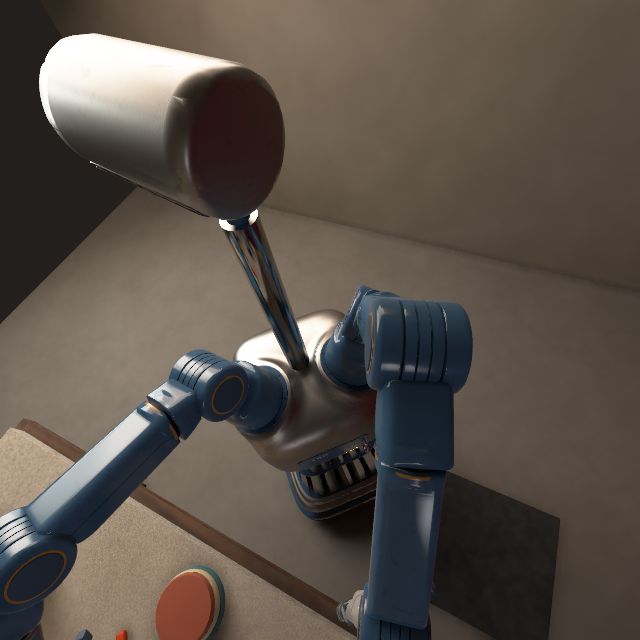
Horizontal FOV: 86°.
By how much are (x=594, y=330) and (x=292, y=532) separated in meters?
1.802

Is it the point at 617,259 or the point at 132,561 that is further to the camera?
the point at 617,259

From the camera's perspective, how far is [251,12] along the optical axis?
1519 millimetres

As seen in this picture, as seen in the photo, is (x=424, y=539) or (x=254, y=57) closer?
(x=424, y=539)

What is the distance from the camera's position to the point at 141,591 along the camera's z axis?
80.6 cm

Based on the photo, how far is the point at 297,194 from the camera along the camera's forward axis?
7.660 ft

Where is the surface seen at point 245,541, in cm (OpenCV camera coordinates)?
(-32.4, 96.2, 148.1)

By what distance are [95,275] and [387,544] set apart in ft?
8.999

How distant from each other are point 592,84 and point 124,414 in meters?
2.549

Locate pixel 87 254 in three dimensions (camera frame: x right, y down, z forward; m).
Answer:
(-1.747, -0.492, 2.561)

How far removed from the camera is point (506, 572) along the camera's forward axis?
51.55 inches

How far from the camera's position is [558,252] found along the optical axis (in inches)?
73.43

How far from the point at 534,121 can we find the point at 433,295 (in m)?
0.929

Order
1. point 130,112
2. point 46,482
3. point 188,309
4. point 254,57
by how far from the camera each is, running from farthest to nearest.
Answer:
point 188,309, point 254,57, point 46,482, point 130,112

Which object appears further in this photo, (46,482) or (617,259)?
(617,259)

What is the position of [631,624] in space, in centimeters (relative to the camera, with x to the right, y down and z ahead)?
(110.3, 107.9, 120.7)

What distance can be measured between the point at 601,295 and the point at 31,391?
329.5cm

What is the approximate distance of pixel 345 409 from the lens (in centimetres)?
76.5

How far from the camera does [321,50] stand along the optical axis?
1.527 m

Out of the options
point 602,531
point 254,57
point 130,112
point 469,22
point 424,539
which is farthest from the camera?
point 254,57

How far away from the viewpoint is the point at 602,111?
1294 millimetres

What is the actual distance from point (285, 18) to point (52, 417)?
7.631ft

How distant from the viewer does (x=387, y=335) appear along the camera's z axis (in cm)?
31.2
